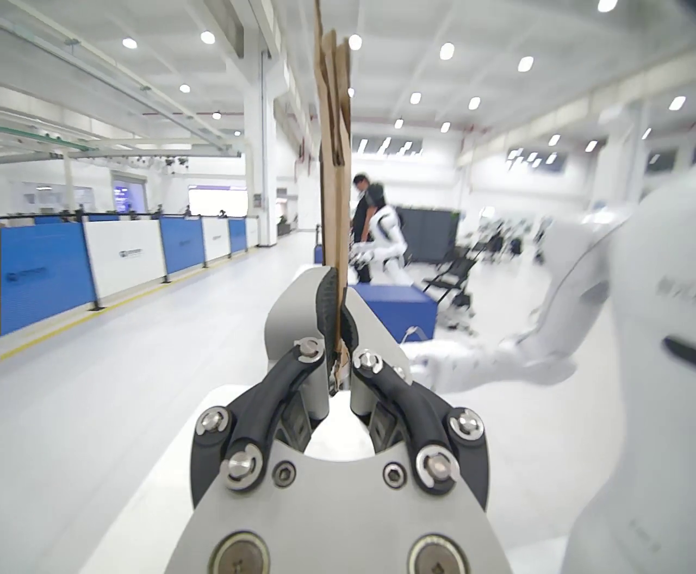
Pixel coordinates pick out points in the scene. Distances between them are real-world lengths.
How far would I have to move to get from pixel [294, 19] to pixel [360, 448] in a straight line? About 8.16 m, straight-line.
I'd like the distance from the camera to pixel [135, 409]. 1.60 m or so.
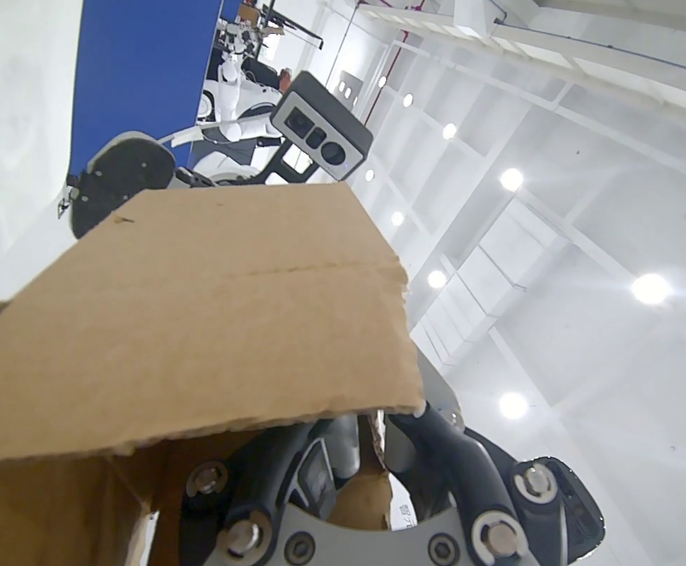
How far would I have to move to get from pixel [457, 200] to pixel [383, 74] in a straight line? About 4.22 m, straight-line.
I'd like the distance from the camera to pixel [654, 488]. 3.54 m or so.
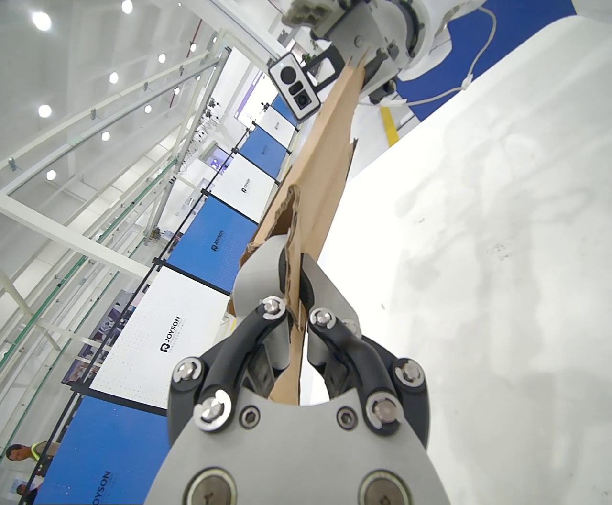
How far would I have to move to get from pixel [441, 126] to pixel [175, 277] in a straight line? About 2.85 m, straight-line.
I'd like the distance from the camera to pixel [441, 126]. 0.46 m or so.
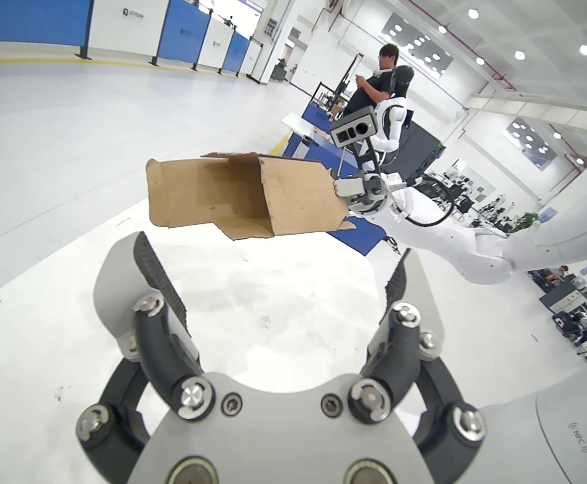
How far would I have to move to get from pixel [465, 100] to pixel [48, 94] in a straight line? About 8.63 m, straight-line.
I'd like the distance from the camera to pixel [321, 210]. 0.26 m or so.
